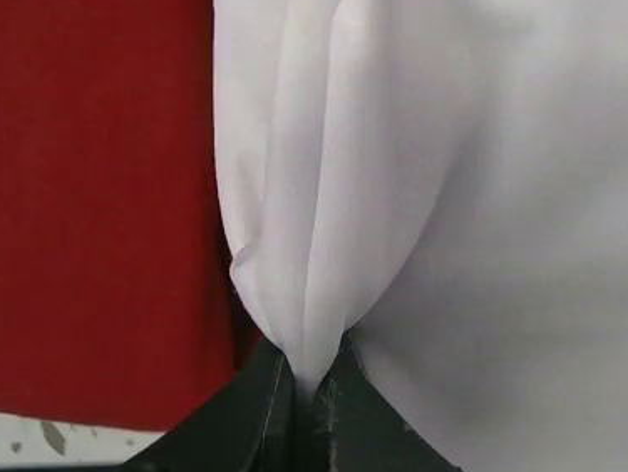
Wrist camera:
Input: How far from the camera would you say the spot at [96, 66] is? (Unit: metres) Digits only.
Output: 0.21
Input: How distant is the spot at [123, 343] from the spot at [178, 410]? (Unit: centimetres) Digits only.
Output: 3
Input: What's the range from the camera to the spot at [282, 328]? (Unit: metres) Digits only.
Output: 0.12
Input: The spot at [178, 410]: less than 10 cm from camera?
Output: No.
